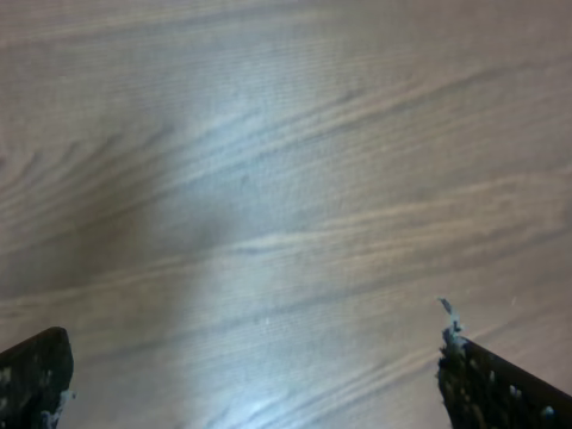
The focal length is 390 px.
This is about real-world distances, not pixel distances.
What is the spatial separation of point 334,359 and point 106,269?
0.246 metres

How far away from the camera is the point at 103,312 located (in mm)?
346

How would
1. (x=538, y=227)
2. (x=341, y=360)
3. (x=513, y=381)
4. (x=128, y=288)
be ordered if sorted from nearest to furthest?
(x=513, y=381), (x=128, y=288), (x=341, y=360), (x=538, y=227)

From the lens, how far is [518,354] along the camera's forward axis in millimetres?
467

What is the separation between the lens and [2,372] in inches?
2.64

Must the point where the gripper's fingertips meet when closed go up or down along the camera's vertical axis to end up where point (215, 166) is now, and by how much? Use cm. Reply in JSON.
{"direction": "up", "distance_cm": 7.9}

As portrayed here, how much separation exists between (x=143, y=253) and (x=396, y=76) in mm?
302

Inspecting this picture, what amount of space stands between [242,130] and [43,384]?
1.005ft

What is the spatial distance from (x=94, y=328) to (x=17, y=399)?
1.010 ft

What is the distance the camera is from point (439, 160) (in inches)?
16.43

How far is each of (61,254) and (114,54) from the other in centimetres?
18.4

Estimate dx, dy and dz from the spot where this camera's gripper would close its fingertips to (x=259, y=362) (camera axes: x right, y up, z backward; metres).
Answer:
(-0.020, -0.116, -0.294)

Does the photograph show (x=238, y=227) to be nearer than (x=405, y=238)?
Yes

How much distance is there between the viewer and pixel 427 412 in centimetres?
44.3

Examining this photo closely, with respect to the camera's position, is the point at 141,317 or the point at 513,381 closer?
the point at 513,381

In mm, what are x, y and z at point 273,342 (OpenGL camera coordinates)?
(-13, -129, -390)

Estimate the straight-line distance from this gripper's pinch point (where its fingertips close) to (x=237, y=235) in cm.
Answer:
28.0

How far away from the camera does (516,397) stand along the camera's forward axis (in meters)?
0.071

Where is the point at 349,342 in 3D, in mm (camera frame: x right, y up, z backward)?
(66, -135, -412)

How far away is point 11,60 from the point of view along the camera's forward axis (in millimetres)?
310

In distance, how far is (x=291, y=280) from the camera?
0.389 m

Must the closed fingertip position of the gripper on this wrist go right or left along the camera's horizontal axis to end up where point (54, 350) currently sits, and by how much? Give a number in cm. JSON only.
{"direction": "left", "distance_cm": 4.6}

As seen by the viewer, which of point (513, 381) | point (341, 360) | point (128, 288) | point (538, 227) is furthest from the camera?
point (538, 227)

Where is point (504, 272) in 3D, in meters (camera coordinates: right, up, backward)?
(0.246, -0.065, -0.451)

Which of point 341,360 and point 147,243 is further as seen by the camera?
point 341,360

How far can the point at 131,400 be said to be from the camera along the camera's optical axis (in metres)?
0.360

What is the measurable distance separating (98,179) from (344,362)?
30.6cm
